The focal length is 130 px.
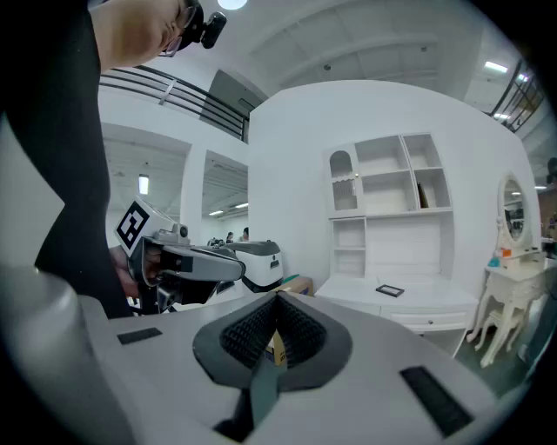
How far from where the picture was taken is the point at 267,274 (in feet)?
3.938

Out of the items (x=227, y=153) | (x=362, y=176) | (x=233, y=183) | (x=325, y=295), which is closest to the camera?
(x=325, y=295)

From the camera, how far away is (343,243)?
1.218 metres

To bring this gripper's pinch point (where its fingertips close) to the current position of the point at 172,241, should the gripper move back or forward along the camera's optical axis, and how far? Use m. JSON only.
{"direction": "forward", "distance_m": 0.050}

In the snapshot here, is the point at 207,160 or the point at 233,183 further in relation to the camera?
the point at 233,183

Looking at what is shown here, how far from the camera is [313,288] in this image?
1352mm

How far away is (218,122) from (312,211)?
97.95 inches

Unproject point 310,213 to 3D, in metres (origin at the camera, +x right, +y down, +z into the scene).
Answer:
(0.366, -0.133, 1.437)

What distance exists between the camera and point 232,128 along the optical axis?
88.52 inches

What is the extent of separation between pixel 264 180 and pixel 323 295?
169.5cm

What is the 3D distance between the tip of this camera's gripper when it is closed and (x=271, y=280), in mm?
1226

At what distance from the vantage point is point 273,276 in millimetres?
1275

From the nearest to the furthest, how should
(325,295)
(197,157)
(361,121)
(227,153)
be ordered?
(325,295)
(361,121)
(197,157)
(227,153)

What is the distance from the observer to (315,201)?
4.593ft

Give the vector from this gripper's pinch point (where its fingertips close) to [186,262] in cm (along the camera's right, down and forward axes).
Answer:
(-9.4, -1.2, 1.9)

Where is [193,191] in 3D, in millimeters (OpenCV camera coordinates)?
(-1033, -414, 1423)

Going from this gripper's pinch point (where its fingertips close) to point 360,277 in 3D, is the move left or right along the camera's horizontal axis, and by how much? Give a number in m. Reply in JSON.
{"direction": "right", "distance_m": 0.696}

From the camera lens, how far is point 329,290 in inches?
31.16

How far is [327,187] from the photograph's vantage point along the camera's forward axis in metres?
1.083

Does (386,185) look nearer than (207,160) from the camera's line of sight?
Yes

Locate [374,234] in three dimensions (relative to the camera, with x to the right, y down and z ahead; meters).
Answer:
(0.904, 0.084, 1.055)

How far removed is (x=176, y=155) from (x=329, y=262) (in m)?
2.795

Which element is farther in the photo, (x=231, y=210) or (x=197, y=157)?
(x=231, y=210)

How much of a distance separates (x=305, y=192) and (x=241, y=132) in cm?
207.3

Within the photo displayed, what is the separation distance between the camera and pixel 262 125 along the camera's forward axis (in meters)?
2.014

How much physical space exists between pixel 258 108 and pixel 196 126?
144.2cm

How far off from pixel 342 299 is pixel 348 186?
849 mm
